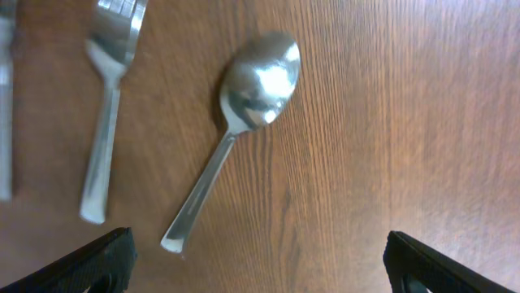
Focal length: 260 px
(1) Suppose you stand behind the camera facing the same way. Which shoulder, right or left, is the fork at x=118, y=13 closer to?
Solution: left
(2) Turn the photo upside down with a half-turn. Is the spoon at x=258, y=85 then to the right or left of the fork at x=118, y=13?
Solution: left
